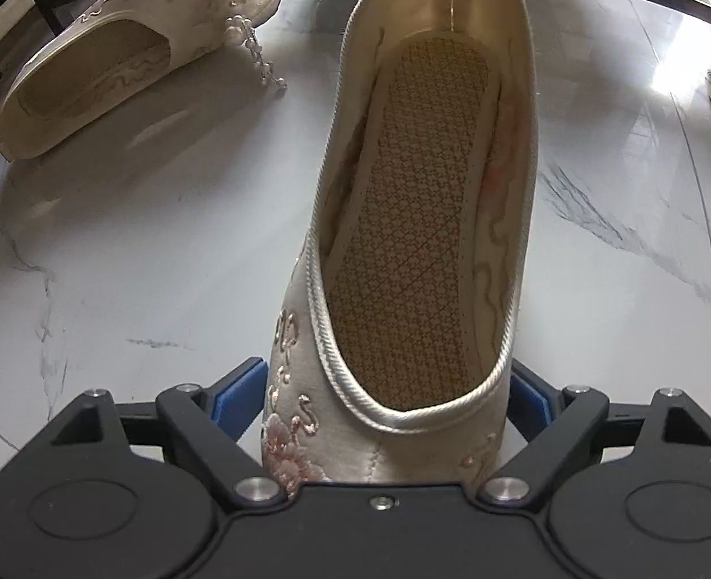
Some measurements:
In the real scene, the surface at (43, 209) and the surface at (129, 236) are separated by 9.4 centimetres, point to point.
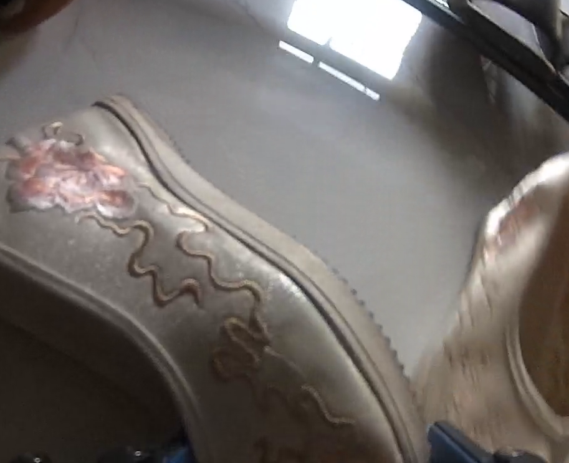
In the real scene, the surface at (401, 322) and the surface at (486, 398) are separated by 7.1 centimetres, point to point.
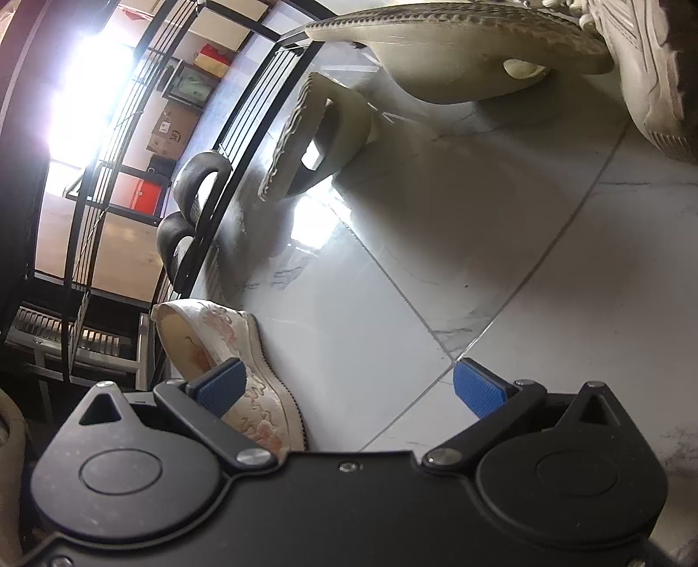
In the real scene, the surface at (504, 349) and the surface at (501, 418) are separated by 9.2 centimetres, point to point.
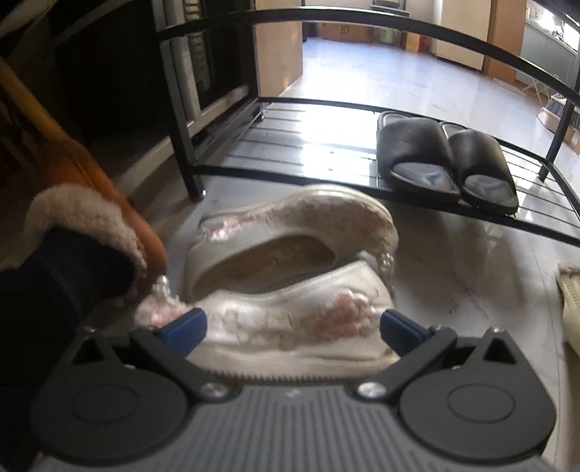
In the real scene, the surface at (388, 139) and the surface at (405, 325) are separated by 32.6 centimetres, point to point.
